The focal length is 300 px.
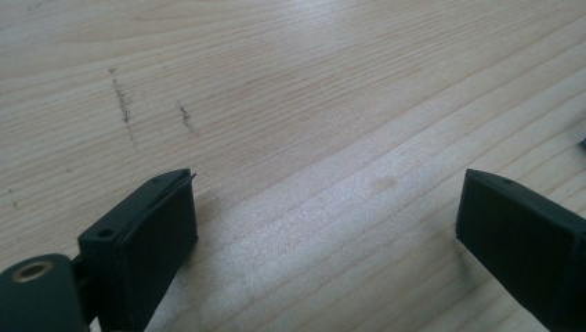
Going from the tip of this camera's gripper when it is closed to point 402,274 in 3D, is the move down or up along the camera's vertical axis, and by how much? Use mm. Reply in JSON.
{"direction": "down", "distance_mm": 27}

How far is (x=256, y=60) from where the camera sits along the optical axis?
13.0cm

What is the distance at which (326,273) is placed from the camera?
95 mm

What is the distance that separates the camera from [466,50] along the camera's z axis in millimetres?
135

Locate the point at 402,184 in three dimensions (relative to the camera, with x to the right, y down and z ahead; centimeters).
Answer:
(3.9, 0.7, 10.8)

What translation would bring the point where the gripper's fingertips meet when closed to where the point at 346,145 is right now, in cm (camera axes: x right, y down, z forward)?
(1.0, -1.5, 0.0)

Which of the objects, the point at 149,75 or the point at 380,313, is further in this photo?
the point at 149,75

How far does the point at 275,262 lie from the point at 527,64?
0.14 meters

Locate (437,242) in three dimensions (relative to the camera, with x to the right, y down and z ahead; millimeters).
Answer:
(48, 26, 100)

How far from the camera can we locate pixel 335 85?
0.13m

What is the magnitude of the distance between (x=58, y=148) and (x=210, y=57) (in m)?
0.07

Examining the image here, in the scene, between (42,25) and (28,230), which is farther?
(42,25)

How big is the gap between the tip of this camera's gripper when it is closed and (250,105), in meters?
0.04

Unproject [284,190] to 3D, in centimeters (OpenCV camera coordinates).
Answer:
(-0.3, 0.8, 10.6)

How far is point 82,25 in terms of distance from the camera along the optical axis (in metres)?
0.14

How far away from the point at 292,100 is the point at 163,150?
0.05 metres

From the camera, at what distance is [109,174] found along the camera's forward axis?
107mm

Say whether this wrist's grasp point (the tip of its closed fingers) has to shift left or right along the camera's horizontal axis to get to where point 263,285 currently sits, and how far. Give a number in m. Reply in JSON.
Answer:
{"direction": "left", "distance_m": 0.019}

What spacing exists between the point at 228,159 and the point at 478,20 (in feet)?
0.45

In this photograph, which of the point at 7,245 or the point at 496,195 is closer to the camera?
the point at 496,195

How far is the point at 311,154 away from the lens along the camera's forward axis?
11.2cm

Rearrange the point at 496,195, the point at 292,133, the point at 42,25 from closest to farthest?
the point at 496,195 → the point at 292,133 → the point at 42,25

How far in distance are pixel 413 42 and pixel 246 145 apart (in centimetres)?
9.1

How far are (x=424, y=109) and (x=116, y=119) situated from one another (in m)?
0.12

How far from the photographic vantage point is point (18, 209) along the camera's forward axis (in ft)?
0.33

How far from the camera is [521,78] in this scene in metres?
0.13

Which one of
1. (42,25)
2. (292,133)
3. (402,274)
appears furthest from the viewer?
(42,25)
